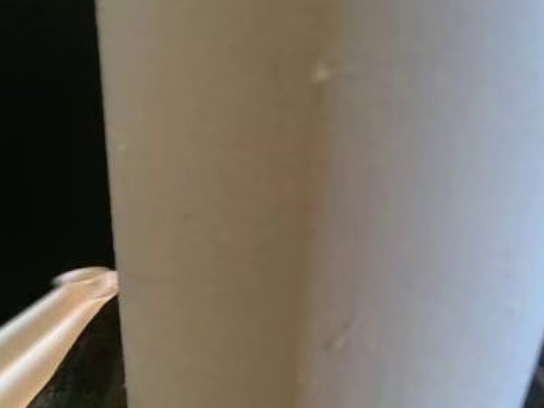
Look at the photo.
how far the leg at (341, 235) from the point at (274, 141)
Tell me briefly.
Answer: The leg at (341, 235) and the point at (274, 141) are 0.4 inches apart.
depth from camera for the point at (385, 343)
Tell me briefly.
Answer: Relative to the camera, the point at (385, 343) sits at a depth of 2.1 inches.
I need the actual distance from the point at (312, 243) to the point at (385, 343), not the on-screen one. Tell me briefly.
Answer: The point at (385, 343) lies at a distance from the point at (312, 243) of about 0.5 inches.
